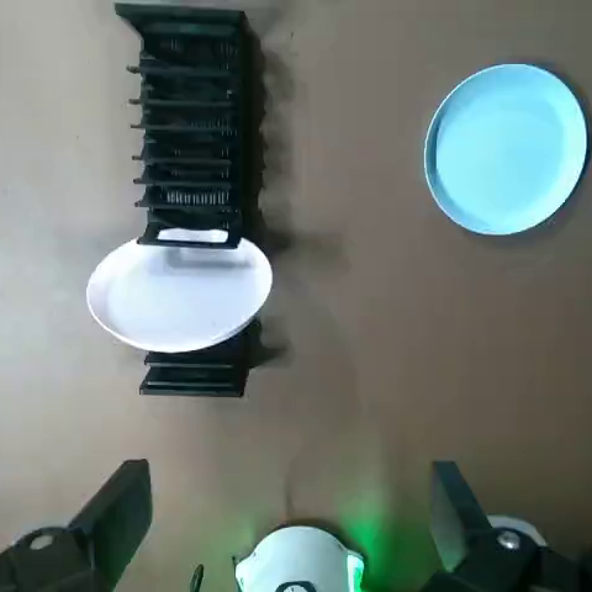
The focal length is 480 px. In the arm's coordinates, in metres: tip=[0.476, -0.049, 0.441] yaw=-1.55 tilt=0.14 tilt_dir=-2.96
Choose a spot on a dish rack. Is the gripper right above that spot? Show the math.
Dish rack: at (199, 117)
Where the gripper would land: (305, 250)
Offset right in the image ≈ -0.111 m
Offset up in the image ≈ 0.149 m
Image right, in the arm's axes = (cos(yaw), sin(yaw)) = (cos(-1.55), sin(-1.55)) = (0.021, -1.000)
Image up, in the arm's axes = (-sin(yaw), cos(yaw)) = (1.000, 0.021)
Move = offset right · image right + offset up · image up = -0.111 · (0.021, -1.000) + 0.149 · (1.000, 0.021) = (0.147, 0.114) m
New position = tip + move = (0.476, -0.049) + (0.147, 0.114) = (0.623, 0.065) m
Distance to move = √(0.147² + 0.114²) = 0.186 m
Lined up (within 0.02 m)? 0.186 ≥ 0.02, so no
